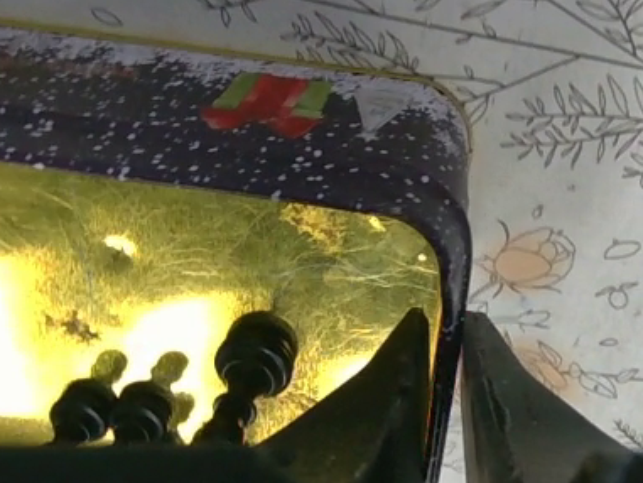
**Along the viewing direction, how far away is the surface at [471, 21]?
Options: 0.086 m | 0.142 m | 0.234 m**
0.142 m

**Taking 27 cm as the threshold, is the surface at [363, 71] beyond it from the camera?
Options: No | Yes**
No

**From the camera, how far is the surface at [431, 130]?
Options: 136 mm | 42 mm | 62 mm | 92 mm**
136 mm

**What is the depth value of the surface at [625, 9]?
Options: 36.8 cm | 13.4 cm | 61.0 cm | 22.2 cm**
13.4 cm

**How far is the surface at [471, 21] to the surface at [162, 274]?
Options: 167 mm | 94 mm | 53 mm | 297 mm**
94 mm

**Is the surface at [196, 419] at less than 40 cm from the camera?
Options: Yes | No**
Yes

